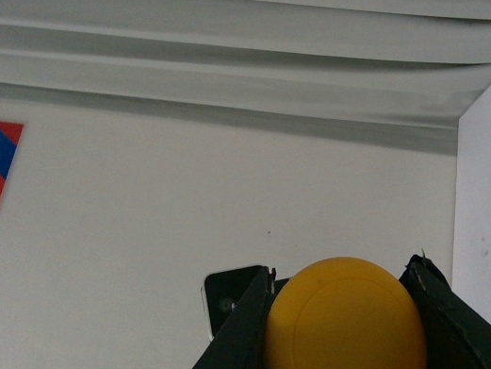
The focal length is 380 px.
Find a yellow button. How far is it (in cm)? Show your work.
Pixel: (345, 345)
Edge pixels: (266, 333), (422, 333)
Size in pixels = 422 - 266 = 156 px
Actual size ≈ 3.4 cm
Depth = focal length × actual size / size in pixels = 380 × 3.4 / 156 = 8.3 cm
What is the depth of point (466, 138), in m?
0.836
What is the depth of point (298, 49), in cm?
64.6
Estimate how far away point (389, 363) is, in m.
0.078
